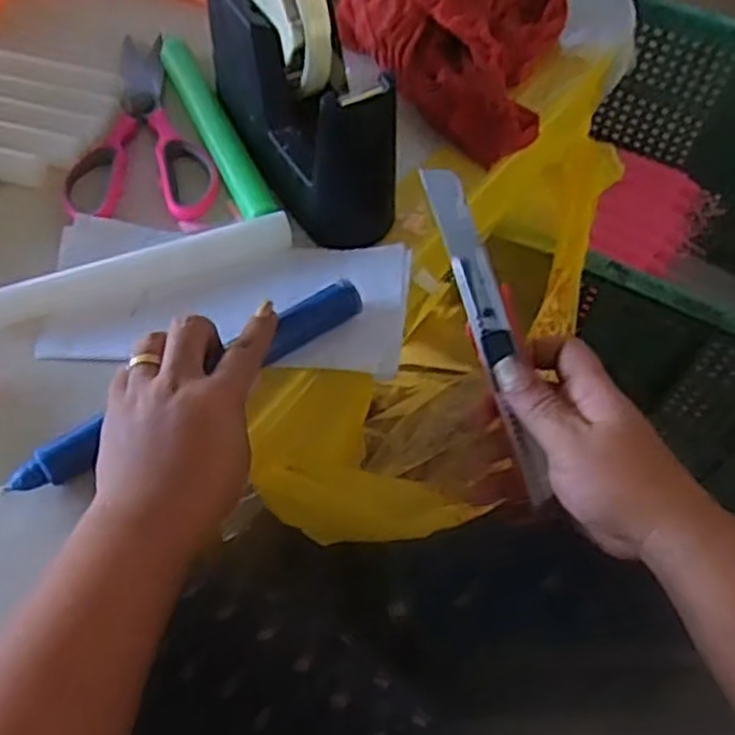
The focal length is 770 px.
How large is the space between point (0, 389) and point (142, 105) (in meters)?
0.251

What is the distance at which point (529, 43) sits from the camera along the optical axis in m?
0.607

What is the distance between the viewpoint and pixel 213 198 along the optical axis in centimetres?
53.3

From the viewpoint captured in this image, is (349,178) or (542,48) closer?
(349,178)

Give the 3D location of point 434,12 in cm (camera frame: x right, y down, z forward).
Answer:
(4.7, -25.8, 59.9)

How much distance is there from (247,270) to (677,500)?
282mm

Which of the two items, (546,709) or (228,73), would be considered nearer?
(228,73)

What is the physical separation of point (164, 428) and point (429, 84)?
1.143 feet

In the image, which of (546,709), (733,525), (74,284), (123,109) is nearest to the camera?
(733,525)

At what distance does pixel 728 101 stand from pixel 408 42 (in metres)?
0.476

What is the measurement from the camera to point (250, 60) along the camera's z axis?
0.486 meters

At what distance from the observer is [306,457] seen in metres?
0.480

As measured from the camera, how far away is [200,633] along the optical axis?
0.524 m

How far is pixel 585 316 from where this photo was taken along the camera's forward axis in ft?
2.549

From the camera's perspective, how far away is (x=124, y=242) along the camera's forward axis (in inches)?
19.59

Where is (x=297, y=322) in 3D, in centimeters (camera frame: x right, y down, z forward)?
(-4.1, -2.5, 44.5)

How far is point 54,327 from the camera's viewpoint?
18.21 inches

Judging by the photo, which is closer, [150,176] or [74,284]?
[74,284]

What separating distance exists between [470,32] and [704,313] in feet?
0.963

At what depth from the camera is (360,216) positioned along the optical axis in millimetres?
494

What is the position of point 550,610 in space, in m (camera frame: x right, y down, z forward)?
(0.229, 0.306, 0.971)

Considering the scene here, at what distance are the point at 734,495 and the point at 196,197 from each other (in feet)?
2.099

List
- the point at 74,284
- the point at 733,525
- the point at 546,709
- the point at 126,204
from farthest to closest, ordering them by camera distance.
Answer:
the point at 546,709 → the point at 126,204 → the point at 74,284 → the point at 733,525
